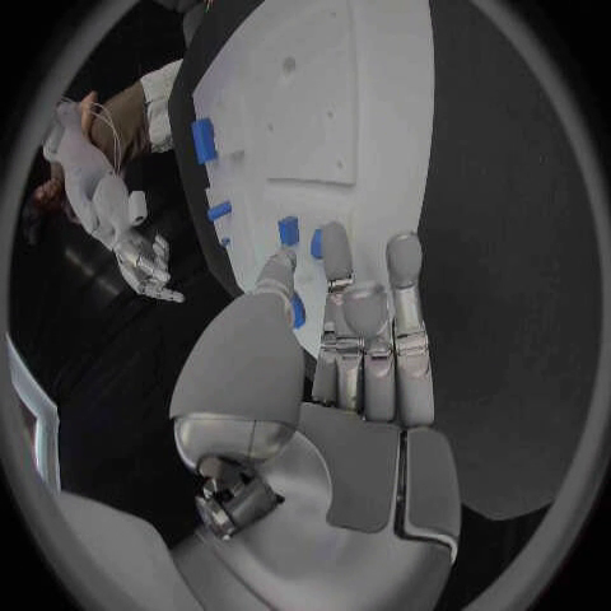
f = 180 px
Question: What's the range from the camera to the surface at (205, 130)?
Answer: About 19.4 centimeters.

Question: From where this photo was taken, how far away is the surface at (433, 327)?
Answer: About 12.4 centimeters.

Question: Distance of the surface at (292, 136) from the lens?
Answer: About 12.1 centimeters.

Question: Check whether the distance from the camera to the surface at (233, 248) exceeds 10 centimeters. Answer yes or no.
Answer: Yes.

